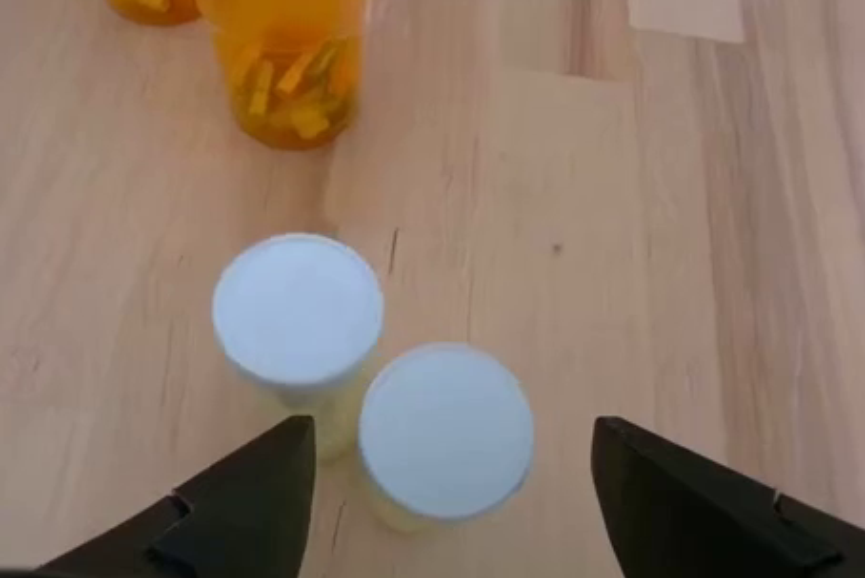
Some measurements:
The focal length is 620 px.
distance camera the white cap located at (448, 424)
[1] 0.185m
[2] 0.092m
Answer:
2
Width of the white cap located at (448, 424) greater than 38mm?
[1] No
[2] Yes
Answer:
1
